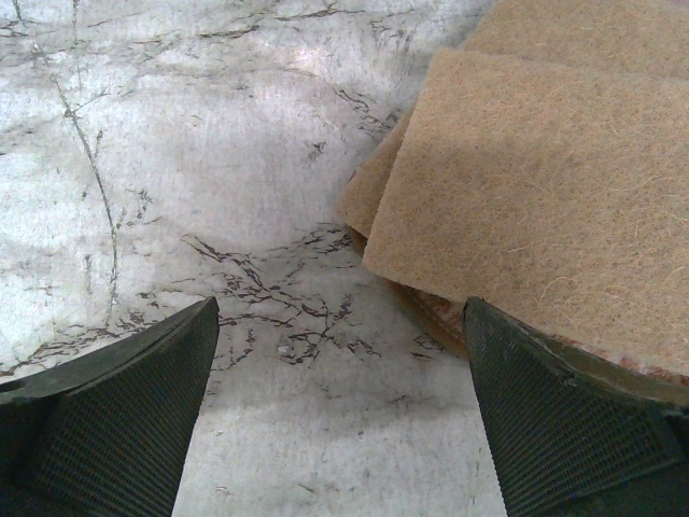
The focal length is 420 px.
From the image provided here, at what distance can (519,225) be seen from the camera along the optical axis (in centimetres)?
15.4

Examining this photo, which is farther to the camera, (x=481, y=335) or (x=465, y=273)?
(x=465, y=273)

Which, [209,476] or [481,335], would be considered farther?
[209,476]

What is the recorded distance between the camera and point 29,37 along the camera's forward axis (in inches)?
8.25

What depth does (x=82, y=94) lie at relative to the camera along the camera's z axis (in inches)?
7.94

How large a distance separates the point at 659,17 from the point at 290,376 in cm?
21.1

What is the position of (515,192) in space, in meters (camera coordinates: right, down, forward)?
(0.063, -0.026, 0.157)

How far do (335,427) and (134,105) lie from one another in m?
0.175

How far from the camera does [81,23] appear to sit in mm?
213

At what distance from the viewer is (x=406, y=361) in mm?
177

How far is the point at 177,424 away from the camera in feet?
0.372

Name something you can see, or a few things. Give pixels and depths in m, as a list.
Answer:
- stacked tan fibre mats (538, 183): 0.156 m

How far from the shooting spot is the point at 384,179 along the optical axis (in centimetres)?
17.7

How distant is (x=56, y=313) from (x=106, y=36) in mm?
142

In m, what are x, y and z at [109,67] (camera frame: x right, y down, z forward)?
(-0.117, -0.096, 0.207)

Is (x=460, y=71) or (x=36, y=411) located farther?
(x=460, y=71)

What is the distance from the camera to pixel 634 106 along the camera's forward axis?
0.155 m

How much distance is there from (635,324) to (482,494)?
0.087 m
